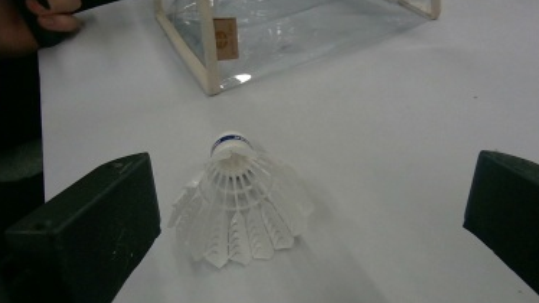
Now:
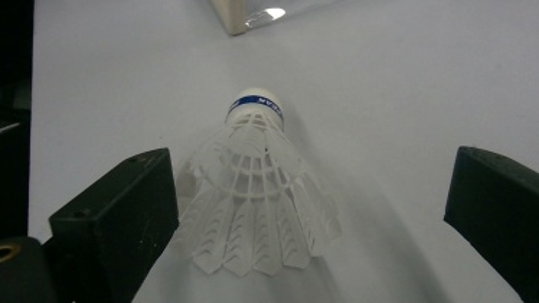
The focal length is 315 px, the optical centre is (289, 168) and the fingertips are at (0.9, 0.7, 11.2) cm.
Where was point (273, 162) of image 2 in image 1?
[251, 181]
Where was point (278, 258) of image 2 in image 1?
[270, 247]
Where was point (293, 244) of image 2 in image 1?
[279, 234]
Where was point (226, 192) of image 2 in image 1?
[220, 208]
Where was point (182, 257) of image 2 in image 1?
[194, 259]
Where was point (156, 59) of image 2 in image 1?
[148, 116]
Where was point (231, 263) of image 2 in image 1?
[235, 257]
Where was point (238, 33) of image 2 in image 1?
[214, 94]
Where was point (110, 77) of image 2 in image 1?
[109, 131]
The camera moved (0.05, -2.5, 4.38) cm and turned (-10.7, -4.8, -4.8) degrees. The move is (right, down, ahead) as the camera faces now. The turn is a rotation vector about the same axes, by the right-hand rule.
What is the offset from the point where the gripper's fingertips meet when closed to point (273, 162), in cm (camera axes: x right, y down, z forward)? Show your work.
In image 1: (251, 181)
Lens distortion: small
Corrected for the turn = (251, 181) rotated by (10.7, 4.8, 4.8) degrees = (279, 120)
Disparity in y = 120 - 162 = -42 px
Pixels from centre = 120 - 168 = -48 px
Depth = (focal length * move down - pixels from centre * move ahead) / disparity = (315 * (-2.5) - (-48) * 4.38) / (-42) = (-787.5 - (-210.24)) / (-42) = -577.26 / (-42) = 13.7 cm
Right of the camera = (x - centre x) * depth / focal length = (273 - 289) * 13.7 / 315 = -0.7 cm
Down from the camera = (y - centre y) * depth / focal length = (162 - 168) * 13.7 / 315 = -0.3 cm
From the fingertips = (right, down, depth) - fingertips = (-0.7, -0.3, 13.7) - (0.9, 0.7, 11.2) = (-1.6, -1.0, 2.5) cm
Between the fingers? no
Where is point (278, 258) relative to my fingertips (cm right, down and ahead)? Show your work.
In image 1: (270, 247)
Lens distortion: small
Corrected for the turn = (270, 247) rotated by (10.7, 4.8, 4.8) degrees = (293, 186)
Disparity in y = 186 - 258 = -72 px
Pixels from centre = 186 - 168 = 18 px
Depth = (focal length * move down - pixels from centre * move ahead) / disparity = (315 * (-2.5) - 18 * 4.38) / (-72) = (-787.5 - 78.84) / (-72) = -866.34 / (-72) = 12.0 cm
Right of the camera = (x - centre x) * depth / focal length = (278 - 289) * 12.0 / 315 = -0.4 cm
Down from the camera = (y - centre y) * depth / focal length = (258 - 168) * 12.0 / 315 = 3.4 cm
From the fingertips = (right, down, depth) - fingertips = (-0.4, 3.4, 12.0) - (0.9, 0.7, 11.2) = (-1.3, 2.7, 0.8) cm
Between the fingers? no
